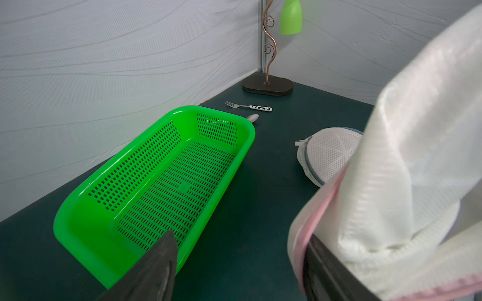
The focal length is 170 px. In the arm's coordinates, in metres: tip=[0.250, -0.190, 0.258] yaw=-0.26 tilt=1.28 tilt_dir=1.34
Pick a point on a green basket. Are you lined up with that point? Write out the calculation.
Green basket: at (156, 190)
Going straight down, the gripper lands at: (252, 300)
Gap right in the picture ~ -0.219 m
Gap up in the picture ~ 0.191 m
Picture right, in the arm's axes = (cos(yaw), sin(yaw)) = (cos(-0.26), sin(-0.26)) = (0.966, -0.257)
Picture up, in the arm's axes = (-sin(yaw), cos(yaw)) = (0.257, 0.966)
Move = gap right * picture right + gap up * picture up = -0.219 * (0.966, -0.257) + 0.191 * (0.257, 0.966) = (-0.162, 0.241) m
Goal = tip + move = (0.250, -0.190) + (-0.162, 0.241) = (0.088, 0.051) m
Distance to move = sqrt((-0.162)**2 + 0.241**2) = 0.290 m
Lined up (within 0.02 m)? 0.290 >= 0.02, so no
